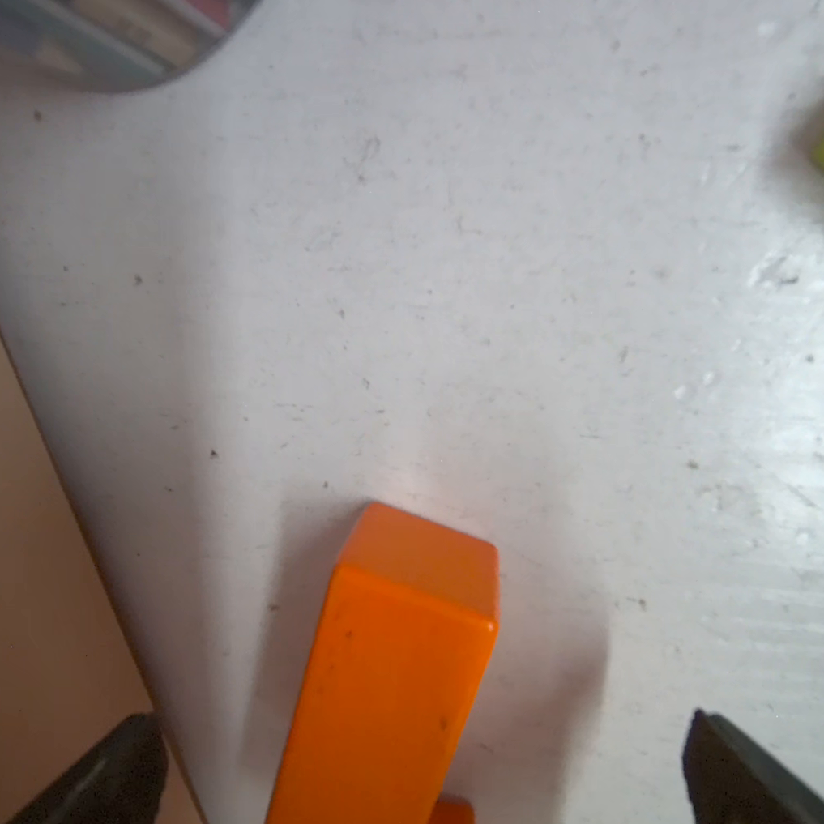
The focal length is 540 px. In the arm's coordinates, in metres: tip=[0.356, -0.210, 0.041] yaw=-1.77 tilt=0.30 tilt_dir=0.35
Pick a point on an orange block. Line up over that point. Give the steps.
Orange block: at (386, 693)
Where the gripper would land: (419, 744)
Offset right in the image: about -0.006 m
Offset up in the image: about 0.009 m
Image right, in the arm's axes = (cos(yaw), sin(yaw)) = (cos(-1.77), sin(-1.77)) = (-0.198, -0.980)
Image up, in the arm's axes = (-sin(yaw), cos(yaw)) = (0.980, -0.198)
Move = offset right * image right + offset up * image up = -0.006 * (-0.198, -0.980) + 0.009 * (0.980, -0.198) = (0.010, 0.004) m
Goal = tip + move = (0.356, -0.210) + (0.010, 0.004) = (0.366, -0.206) m
Length of the move = sqrt(0.010^2 + 0.004^2) = 0.011 m
Already lined up (within 0.02 m)? 0.011 < 0.02, so yes
